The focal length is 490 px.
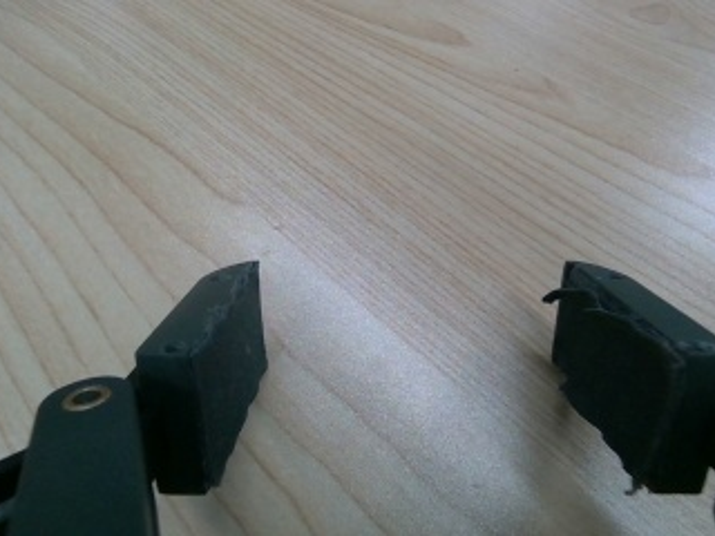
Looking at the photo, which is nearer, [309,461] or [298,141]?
[309,461]

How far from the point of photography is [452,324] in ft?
0.36

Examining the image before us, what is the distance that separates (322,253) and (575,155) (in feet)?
0.25

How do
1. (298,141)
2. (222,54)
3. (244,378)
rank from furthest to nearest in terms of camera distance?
(222,54) → (298,141) → (244,378)

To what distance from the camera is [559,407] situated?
3.95 inches

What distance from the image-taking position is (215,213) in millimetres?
128

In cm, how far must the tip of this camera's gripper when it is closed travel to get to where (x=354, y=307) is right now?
1.2

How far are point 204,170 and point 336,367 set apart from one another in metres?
0.07

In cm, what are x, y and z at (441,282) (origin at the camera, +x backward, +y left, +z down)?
(-11.6, -2.0, 0.3)

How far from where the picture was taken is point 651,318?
2.82 inches

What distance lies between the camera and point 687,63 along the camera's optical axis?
153 mm

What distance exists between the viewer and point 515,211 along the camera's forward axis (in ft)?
0.41

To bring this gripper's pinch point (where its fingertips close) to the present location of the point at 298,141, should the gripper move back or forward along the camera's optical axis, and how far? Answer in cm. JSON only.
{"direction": "forward", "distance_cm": 2.7}

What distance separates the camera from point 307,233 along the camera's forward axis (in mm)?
124

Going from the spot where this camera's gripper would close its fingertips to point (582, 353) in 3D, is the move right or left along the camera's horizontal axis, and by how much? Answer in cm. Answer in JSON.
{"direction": "right", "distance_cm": 2.8}

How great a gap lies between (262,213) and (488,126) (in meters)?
0.07

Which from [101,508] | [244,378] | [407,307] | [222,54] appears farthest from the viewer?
[222,54]

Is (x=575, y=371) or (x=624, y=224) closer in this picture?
(x=575, y=371)

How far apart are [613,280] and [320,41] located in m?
0.12

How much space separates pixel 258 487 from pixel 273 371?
23mm

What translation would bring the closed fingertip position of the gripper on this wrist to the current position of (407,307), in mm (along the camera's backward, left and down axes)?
(-1, 0, 1)

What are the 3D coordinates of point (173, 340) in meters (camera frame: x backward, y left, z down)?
(-0.064, 0.024, 0.010)

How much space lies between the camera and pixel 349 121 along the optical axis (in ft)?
0.47

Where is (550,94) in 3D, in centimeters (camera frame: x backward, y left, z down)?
(-14.7, -5.9, -5.3)

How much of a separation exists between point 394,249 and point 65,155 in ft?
0.32

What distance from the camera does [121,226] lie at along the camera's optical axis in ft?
0.41

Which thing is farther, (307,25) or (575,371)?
(307,25)
